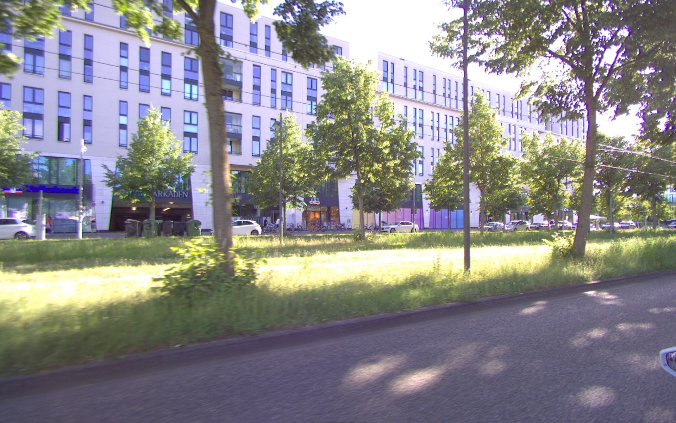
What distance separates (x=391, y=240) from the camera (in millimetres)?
19784

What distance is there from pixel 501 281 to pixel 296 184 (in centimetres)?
2278

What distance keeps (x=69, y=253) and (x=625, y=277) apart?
1614cm

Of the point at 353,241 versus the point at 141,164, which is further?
the point at 141,164

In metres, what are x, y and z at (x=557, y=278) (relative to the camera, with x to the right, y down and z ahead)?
(4.58, 1.30, 7.31)

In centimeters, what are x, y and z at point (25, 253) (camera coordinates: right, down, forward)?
(-979, 118, 1079)

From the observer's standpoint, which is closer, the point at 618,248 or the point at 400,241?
the point at 618,248

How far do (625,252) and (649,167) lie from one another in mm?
36278

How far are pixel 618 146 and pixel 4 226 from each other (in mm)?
48999

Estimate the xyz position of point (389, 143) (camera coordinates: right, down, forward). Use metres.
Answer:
(2.53, -3.51, 17.92)

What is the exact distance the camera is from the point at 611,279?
811 cm

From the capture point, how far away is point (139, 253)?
39.5 ft

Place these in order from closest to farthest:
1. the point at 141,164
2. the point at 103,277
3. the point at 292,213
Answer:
1. the point at 103,277
2. the point at 141,164
3. the point at 292,213

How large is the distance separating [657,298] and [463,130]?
4.80 meters

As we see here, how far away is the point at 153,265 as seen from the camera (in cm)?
923

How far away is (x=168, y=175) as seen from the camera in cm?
2431

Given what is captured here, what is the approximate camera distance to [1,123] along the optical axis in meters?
20.0

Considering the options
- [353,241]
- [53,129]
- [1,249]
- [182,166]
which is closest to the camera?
[1,249]

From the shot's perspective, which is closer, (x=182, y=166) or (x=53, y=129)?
(x=182, y=166)

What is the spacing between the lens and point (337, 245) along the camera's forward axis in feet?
55.6

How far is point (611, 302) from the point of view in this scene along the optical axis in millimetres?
6237

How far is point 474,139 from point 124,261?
67.7 feet

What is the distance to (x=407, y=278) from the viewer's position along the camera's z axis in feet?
22.2
